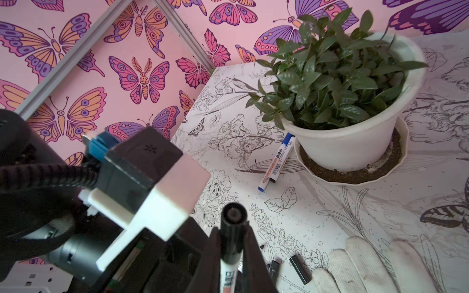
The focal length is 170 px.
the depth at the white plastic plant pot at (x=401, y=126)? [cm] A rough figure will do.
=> 26
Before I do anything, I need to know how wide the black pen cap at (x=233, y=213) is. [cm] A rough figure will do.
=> 1
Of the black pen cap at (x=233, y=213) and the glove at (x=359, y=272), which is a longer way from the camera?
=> glove
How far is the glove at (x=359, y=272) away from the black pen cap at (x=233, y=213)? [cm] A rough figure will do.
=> 25
